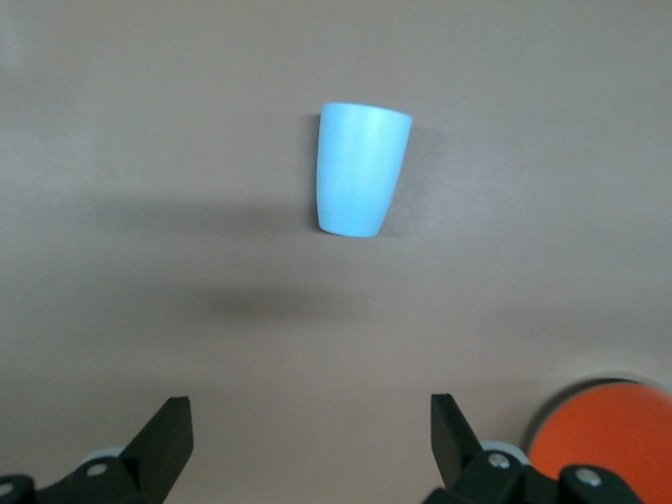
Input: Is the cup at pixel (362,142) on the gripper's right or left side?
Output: right
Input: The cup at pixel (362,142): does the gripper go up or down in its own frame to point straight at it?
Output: up
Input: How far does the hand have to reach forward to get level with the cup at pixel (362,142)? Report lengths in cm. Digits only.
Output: 16.7
